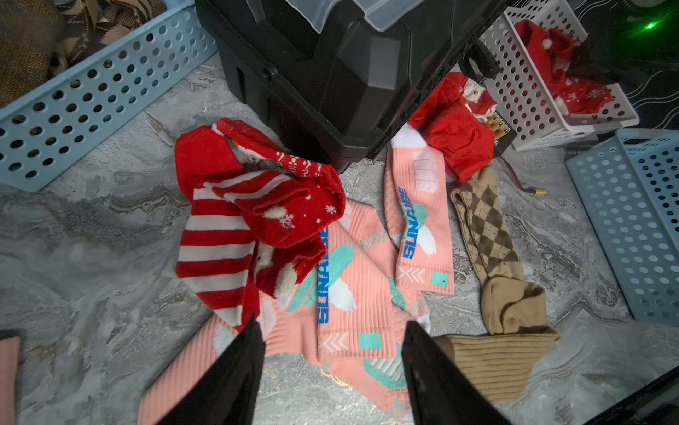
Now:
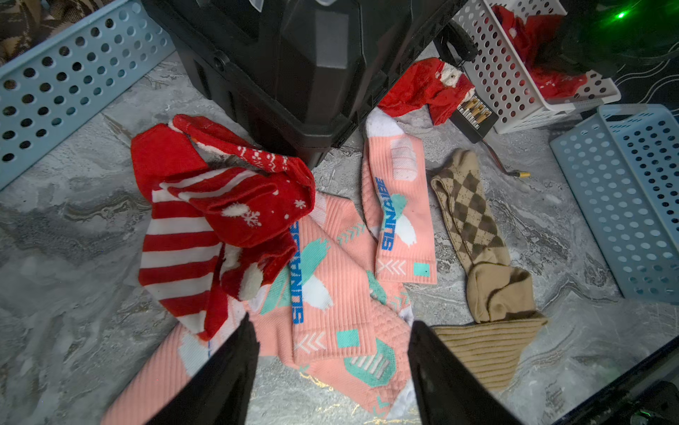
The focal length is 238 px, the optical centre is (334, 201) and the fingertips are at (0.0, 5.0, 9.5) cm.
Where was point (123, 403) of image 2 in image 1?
[161, 388]
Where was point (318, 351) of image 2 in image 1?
[341, 351]
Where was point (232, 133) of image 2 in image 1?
[266, 138]
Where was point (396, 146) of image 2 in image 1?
[418, 158]
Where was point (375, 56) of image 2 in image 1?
[418, 77]
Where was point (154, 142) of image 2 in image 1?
[197, 143]
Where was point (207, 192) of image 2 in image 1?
[247, 194]
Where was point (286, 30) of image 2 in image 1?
[342, 52]
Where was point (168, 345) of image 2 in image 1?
[203, 336]
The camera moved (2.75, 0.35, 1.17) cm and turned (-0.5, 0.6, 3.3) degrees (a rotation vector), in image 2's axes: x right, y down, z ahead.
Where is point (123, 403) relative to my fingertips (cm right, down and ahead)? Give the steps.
Match in image 1: (161, 388)
Lens distortion: small
Corrected for the turn = (161, 388) rotated by (0.5, -0.6, -3.3) degrees = (169, 396)
Disparity in x = 169 − 123 = 46 px
Pixels from centre = 169 − 334 = -165 px
Depth = (focal length × move right − pixels from centre × move ahead) ÷ disparity = (238 × 2.75 − (-165) × 1.17) ÷ 46 = (654.5 − (-193.05)) ÷ 46 = 847.55 ÷ 46 = 18.4 cm
Right of the camera ≈ -16.3 cm
Down from the camera ≈ 14.7 cm
Offset = (right, down, depth) − fingertips = (-16.3, 14.7, 18.4) − (0.0, 5.0, 9.5) = (-16.3, 9.7, 8.9) cm
Is that point where the fingertips would close? no
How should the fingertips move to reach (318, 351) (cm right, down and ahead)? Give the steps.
Match in image 1: (341, 351)
Lens distortion: small
Corrected for the turn = (341, 351) rotated by (0.5, -0.6, -3.3) degrees = (347, 347)
Disparity in x = 347 − 318 = 29 px
Pixels from centre = 347 − 334 = 13 px
Depth = (focal length × move right − pixels from centre × move ahead) ÷ disparity = (238 × 2.75 − 13 × 1.17) ÷ 29 = (654.5 − 15.21) ÷ 29 = 639.29 ÷ 29 = 22.0 cm
Right of the camera ≈ -1.5 cm
Down from the camera ≈ 13.1 cm
Offset = (right, down, depth) − fingertips = (-1.5, 13.1, 22.0) − (0.0, 5.0, 9.5) = (-1.5, 8.1, 12.5) cm
Is that point where the fingertips would close? no
